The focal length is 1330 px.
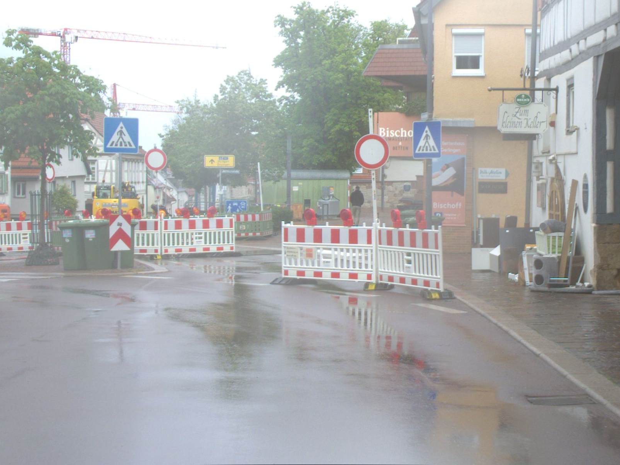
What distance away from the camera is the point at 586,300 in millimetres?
19020

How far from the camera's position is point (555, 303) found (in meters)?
20.5

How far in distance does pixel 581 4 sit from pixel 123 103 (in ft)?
43.3

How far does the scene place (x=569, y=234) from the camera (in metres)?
21.0

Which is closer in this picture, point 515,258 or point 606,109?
point 606,109

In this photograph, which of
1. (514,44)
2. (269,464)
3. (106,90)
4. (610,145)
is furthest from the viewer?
(514,44)

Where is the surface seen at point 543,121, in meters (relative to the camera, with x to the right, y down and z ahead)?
(4.16, -1.96, 23.61)

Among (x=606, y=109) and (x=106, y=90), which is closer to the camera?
(x=606, y=109)

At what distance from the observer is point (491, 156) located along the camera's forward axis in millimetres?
34535

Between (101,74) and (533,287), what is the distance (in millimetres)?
14637

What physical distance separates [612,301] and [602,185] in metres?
2.32

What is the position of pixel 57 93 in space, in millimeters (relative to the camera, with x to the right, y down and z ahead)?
(-5901, -3215, 30954)

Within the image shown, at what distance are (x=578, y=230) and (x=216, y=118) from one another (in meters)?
42.1

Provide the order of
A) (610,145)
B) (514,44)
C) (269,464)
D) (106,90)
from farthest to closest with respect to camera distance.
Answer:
1. (514,44)
2. (106,90)
3. (610,145)
4. (269,464)

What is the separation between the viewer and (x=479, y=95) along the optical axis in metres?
34.2

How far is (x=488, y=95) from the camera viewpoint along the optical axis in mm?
34117

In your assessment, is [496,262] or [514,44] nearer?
[496,262]

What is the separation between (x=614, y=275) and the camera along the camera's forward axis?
2012 cm

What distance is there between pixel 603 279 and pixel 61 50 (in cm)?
1654

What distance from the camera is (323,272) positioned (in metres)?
22.9

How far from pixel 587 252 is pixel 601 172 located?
4.76 feet

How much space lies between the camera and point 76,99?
104 feet

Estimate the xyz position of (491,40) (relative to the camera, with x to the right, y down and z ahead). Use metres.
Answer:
(4.69, -4.90, 34.17)
